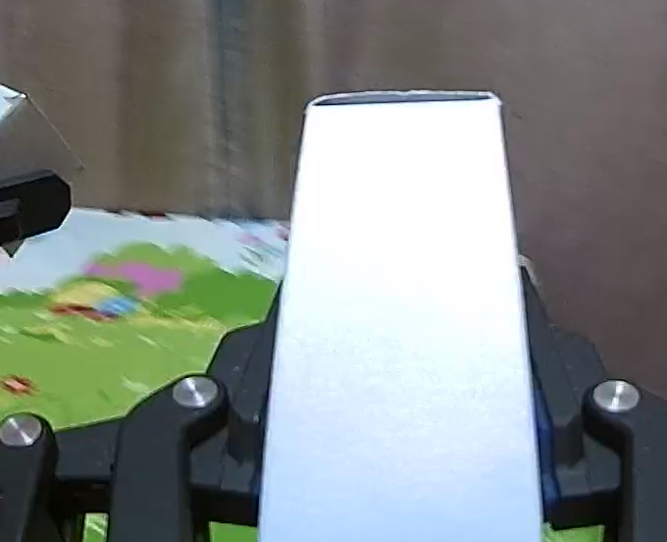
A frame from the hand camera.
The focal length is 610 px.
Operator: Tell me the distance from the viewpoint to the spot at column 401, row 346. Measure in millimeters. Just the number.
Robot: 82
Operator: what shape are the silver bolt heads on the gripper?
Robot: they're round.
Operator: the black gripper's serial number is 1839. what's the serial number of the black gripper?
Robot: the black gripper's serial number is 1839.
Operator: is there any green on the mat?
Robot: yes, a lot of the mat is green.
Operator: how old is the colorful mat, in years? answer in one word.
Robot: unknown
